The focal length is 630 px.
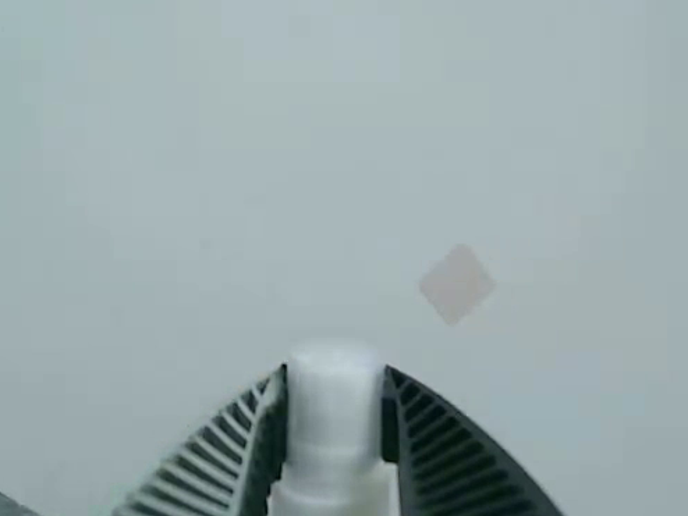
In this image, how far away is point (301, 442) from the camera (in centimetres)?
12.6

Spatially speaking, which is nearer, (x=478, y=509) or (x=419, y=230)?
(x=478, y=509)

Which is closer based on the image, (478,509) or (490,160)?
(478,509)

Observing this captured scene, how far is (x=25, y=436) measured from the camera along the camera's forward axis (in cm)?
41.7

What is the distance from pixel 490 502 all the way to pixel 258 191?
0.364 metres

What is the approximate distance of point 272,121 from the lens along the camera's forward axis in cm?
42.8

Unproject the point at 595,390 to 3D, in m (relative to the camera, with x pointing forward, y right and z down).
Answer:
(0.499, 0.202, 0.106)

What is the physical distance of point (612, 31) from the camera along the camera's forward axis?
17.37 inches

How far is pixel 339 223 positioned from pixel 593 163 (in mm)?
193

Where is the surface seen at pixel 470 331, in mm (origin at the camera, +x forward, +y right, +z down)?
(469, 94, 55)

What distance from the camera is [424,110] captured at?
1.456 ft

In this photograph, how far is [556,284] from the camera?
0.476 meters

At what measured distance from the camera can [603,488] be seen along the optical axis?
1.686ft

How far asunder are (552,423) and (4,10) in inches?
18.69

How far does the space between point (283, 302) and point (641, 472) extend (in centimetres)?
32.8

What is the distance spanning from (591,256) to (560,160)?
0.255ft

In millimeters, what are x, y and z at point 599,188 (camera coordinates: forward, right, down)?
(467, 190, -52)

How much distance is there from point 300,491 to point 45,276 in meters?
0.352

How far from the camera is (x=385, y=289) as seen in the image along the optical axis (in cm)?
45.5

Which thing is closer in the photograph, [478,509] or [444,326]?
[478,509]

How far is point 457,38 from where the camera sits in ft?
1.435
